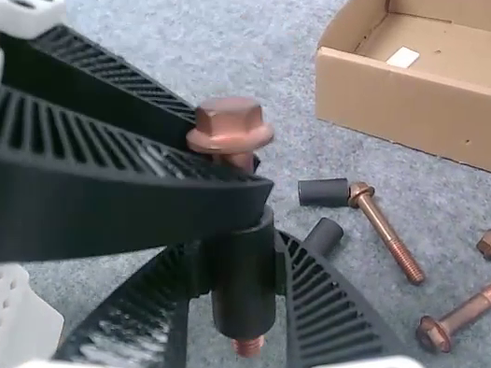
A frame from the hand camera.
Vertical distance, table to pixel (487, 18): 1.6 centimeters
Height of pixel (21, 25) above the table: 19.8 centimeters
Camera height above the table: 24.6 centimeters
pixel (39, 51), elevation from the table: 19.3 centimeters
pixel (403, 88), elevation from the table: 5.7 centimeters
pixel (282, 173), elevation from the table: 0.0 centimeters
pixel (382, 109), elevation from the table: 3.4 centimeters
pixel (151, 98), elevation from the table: 17.5 centimeters
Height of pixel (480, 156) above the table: 1.6 centimeters
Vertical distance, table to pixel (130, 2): 0.0 centimeters
